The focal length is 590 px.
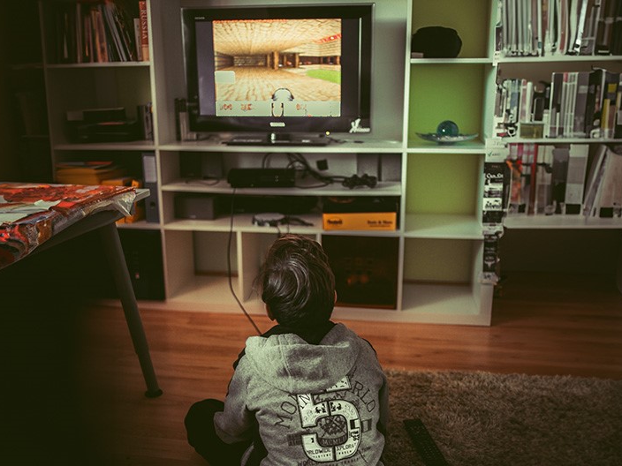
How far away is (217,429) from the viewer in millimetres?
1455

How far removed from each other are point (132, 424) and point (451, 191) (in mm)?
1927

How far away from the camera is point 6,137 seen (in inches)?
119

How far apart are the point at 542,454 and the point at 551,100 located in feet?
5.26

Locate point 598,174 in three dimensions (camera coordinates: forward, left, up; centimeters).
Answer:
(274, -133, 27)

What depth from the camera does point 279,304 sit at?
122 cm

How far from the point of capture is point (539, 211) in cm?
281

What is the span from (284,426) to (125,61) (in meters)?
2.17

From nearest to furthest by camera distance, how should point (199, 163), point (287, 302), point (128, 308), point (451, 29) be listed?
point (287, 302), point (128, 308), point (451, 29), point (199, 163)

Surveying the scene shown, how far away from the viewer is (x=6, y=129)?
303 cm

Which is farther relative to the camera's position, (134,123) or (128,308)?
(134,123)

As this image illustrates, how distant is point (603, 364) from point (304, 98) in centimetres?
171

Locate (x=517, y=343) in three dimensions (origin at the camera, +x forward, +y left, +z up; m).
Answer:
(2.50, -0.87, -0.47)

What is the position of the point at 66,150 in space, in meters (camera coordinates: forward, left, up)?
(2.99, 1.24, 0.42)

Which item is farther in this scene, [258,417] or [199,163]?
[199,163]

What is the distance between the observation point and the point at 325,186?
2844 mm

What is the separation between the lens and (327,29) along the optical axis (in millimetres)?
2684

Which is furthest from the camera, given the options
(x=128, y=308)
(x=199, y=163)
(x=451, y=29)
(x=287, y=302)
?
(x=199, y=163)

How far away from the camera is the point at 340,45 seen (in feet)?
8.84

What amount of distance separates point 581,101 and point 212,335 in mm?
1955

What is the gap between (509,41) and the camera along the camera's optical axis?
2.59 m

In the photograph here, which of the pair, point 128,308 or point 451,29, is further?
point 451,29

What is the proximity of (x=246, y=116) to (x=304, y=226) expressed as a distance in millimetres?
607
